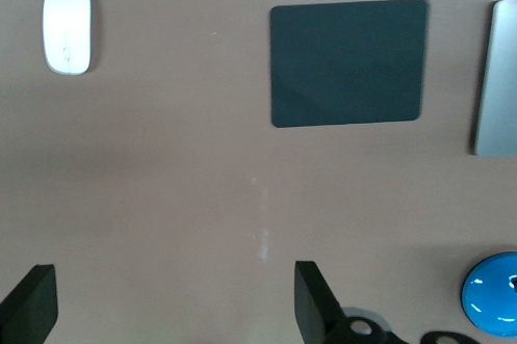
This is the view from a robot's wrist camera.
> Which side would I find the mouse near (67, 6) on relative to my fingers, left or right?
left
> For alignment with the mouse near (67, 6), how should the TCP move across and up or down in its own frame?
16.0 cm left, 17.1 cm up
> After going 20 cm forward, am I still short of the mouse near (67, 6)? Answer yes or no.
yes
